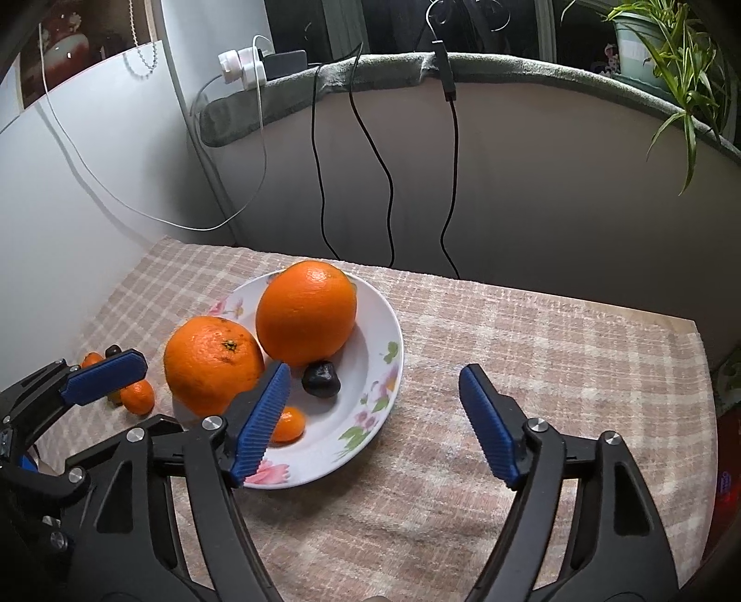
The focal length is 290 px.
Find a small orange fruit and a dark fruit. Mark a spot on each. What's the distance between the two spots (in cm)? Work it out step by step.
Small orange fruit: at (292, 423), depth ≈ 15.8 cm
Dark fruit: at (320, 381), depth ≈ 17.4 cm
Gap in the image plane ≈ 2.9 cm
Depth gap = 17.4 - 15.8 = 1.6 cm
Distance = √(gap in the image plane² + depth gap²) = √(2.9² + 1.6²) = 3.3 cm
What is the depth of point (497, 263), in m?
0.37
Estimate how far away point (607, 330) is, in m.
0.18
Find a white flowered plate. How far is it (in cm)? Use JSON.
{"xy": [341, 425], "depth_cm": 15.8}
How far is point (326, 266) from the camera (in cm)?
18.5
